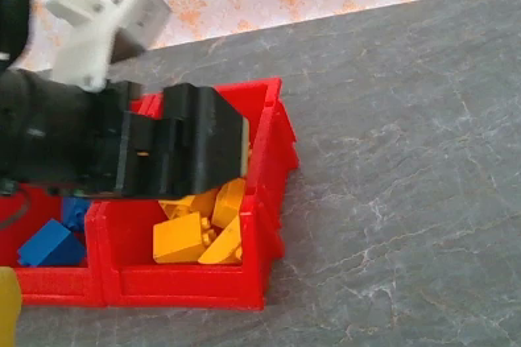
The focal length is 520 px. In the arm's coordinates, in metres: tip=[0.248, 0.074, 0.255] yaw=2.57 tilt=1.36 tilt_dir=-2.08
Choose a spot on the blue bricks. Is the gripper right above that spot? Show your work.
Blue bricks: pixel (52, 243)
Where the gripper would land: below the picture
Error right in the picture ≈ -0.261 m
Error up in the picture ≈ 0.208 m
Picture right, in the arm's axes = (cos(yaw), sin(yaw)) = (cos(2.57), sin(2.57)) = (-0.841, 0.541)
Picture up, in the arm's axes = (-sin(yaw), cos(yaw)) = (-0.541, -0.841)
Move = error right × picture right + error up × picture up = -0.261 × (-0.841, 0.541) + 0.208 × (-0.541, -0.841) = (0.107, -0.316) m
Goal = tip + move = (0.248, 0.074) + (0.107, -0.316) = (0.355, -0.242) m
Distance to move = √(0.107² + (-0.316)²) = 0.334 m
Lined up (within 0.02 m)? 0.334 ≥ 0.02, so no
